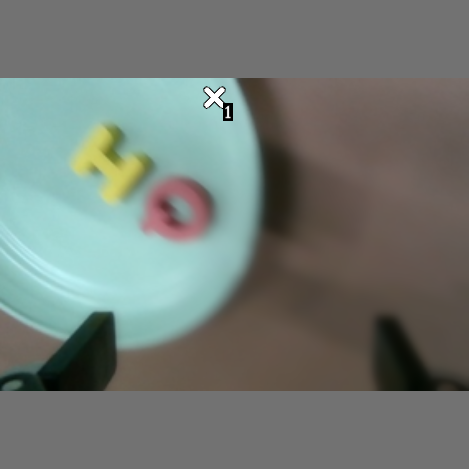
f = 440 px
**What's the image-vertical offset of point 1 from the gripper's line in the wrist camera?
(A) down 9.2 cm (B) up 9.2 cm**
(B) up 9.2 cm

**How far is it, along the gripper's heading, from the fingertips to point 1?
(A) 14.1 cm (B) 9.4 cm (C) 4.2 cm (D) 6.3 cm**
(C) 4.2 cm

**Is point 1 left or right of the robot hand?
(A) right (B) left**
(B) left

